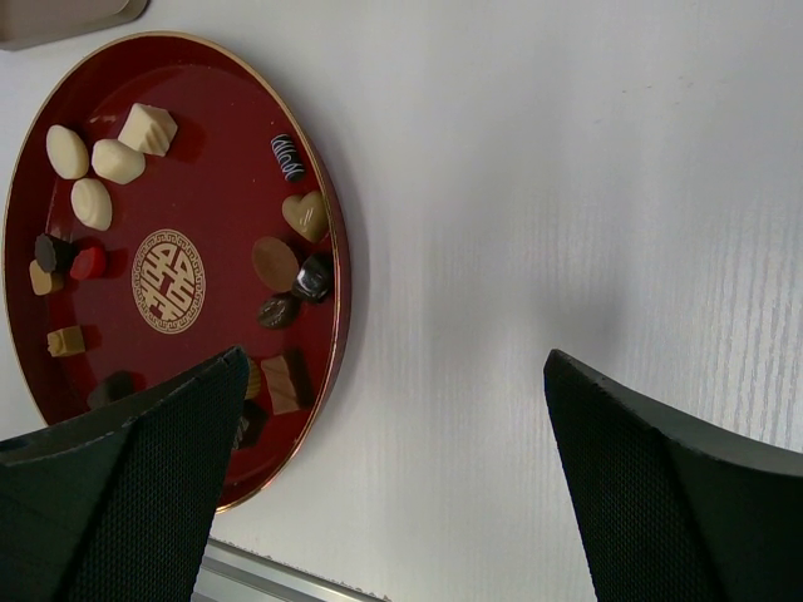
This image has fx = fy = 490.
In which direction, right or left, would the red plate located at (218, 188) travel across the frame if it were brought toward the middle?
right
Which way does the gold emblem travel if it's shoved inward, toward the photo's middle, left or right?
right
